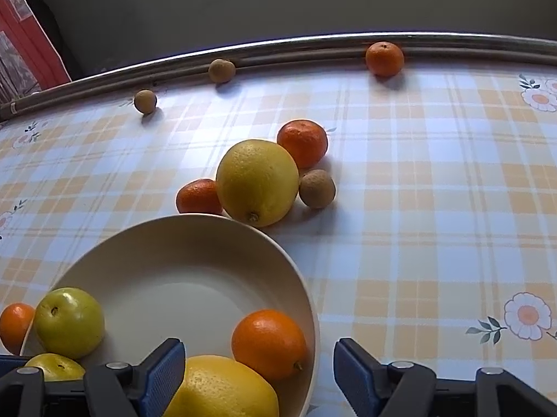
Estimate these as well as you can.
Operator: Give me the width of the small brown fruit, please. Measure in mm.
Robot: 24 mm.
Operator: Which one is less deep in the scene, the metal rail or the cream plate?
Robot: The cream plate.
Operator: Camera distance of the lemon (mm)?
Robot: 145 mm.
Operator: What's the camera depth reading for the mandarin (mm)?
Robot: 189 mm.
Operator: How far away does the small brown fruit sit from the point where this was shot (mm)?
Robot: 263 mm.
